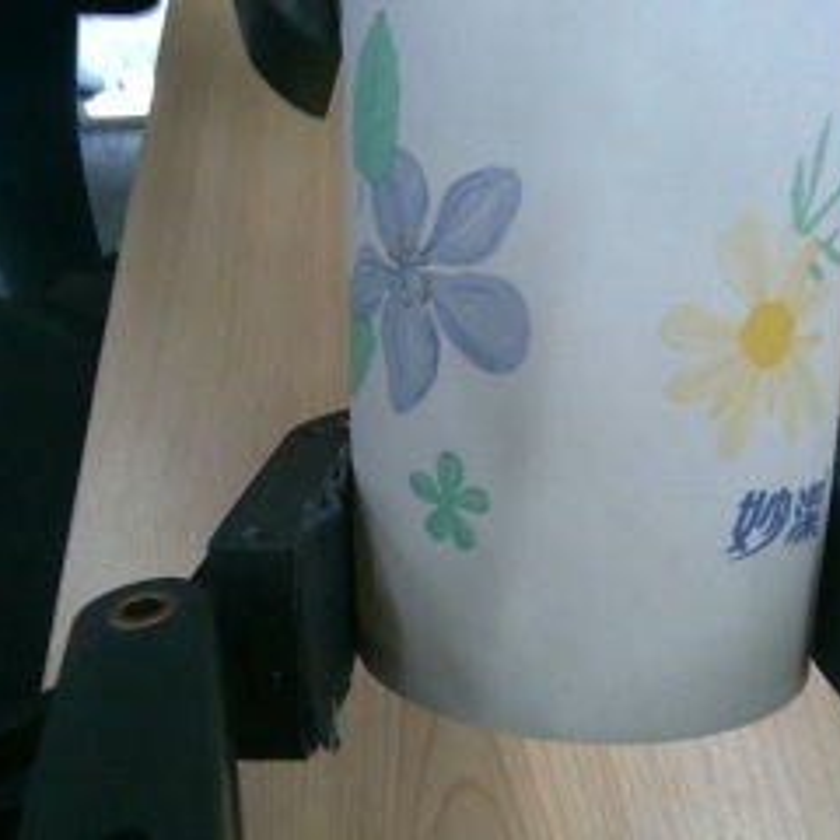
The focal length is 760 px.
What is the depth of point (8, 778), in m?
0.066
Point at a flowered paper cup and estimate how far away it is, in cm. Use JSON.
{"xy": [607, 148], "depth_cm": 6.5}
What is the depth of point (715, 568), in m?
0.075
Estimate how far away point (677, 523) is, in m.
0.073
